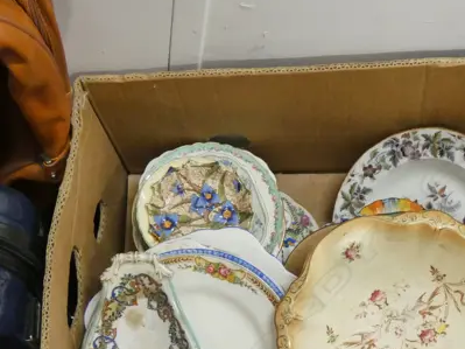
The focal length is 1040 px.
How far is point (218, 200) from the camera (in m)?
1.190
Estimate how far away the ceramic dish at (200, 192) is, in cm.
121.0
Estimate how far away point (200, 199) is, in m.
1.190
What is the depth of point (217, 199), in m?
1.190
